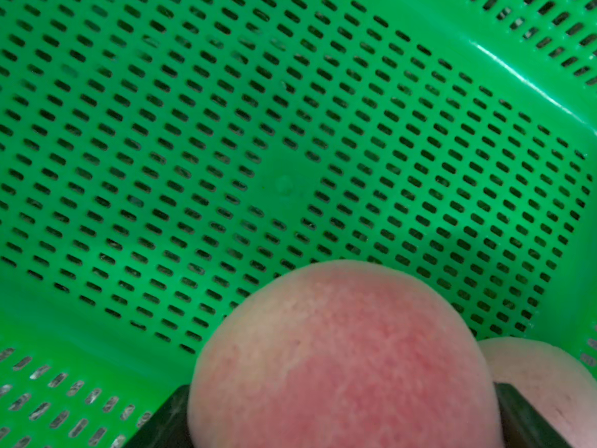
Q: in the gripper's frame, how should the end effector translate to align with the green basket located at 228,112 (millimetres)? Just the number. Use signs: + is right and up.
-51, +54
Let me know the depth of the green basket located at 228,112. In millimetres, please. Just the number.
150
